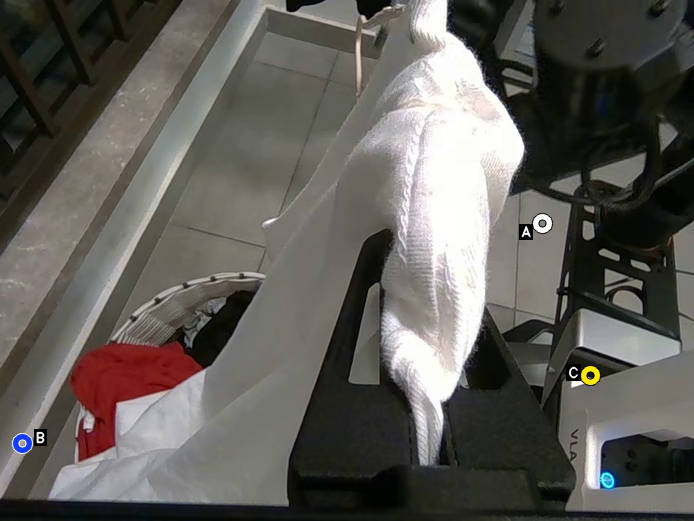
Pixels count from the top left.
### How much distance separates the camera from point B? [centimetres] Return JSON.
{"answer_cm": 78.4}

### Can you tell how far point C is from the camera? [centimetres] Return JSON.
{"answer_cm": 52.6}

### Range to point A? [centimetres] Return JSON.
{"answer_cm": 122.7}

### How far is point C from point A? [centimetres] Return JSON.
{"answer_cm": 77.5}

